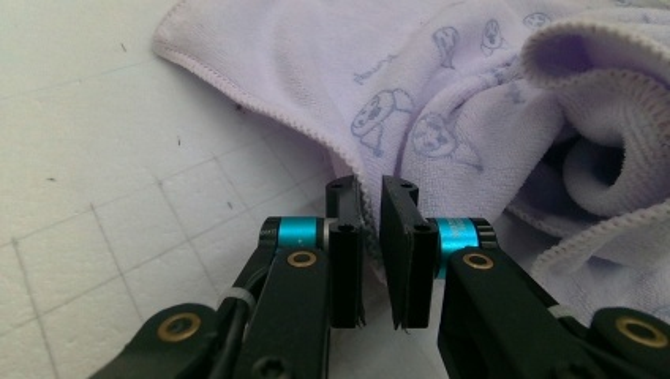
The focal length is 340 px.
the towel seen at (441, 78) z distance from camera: 0.14m
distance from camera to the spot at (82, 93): 0.13m
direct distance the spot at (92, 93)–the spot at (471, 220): 0.14m
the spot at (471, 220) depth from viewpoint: 0.08m
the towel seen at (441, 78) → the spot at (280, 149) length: 0.07m
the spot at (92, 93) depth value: 0.13m
